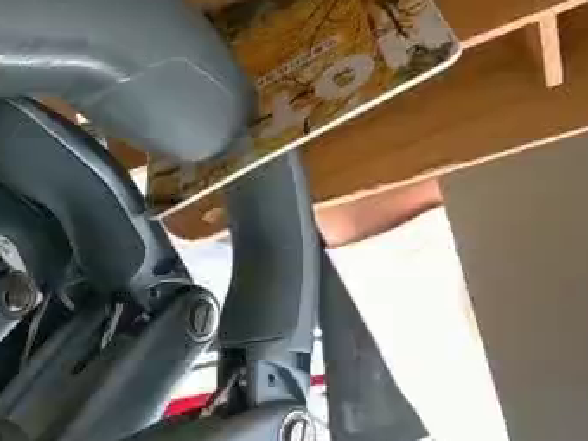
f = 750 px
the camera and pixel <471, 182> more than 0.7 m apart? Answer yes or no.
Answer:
no
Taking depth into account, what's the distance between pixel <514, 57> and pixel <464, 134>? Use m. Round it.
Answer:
0.02 m
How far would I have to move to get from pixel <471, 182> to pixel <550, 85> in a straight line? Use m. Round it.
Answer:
0.15 m
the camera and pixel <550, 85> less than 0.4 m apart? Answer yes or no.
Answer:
yes
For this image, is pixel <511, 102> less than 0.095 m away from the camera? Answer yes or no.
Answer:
no
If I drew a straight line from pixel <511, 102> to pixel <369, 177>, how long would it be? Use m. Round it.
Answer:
0.04 m
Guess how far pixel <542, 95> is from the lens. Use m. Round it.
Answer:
0.17 m
